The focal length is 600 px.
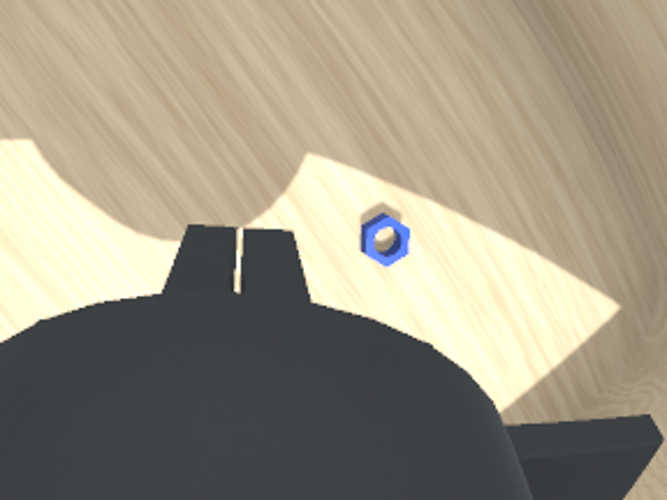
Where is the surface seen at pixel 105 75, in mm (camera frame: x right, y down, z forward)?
(-62, -48, 150)

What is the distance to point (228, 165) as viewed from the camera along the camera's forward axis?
6.40 inches

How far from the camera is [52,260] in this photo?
157 millimetres

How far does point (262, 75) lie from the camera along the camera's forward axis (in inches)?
6.27

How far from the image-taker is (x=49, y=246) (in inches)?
6.16

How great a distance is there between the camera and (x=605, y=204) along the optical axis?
19.1cm

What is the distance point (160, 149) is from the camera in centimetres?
15.8

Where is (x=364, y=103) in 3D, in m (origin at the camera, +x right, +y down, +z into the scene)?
(0.009, -0.042, 0.167)

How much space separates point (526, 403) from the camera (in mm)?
201

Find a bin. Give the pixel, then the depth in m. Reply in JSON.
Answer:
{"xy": [237, 59], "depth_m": 0.157}

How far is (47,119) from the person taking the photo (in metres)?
0.149

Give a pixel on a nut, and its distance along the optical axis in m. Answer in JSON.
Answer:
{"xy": [394, 248], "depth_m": 0.174}
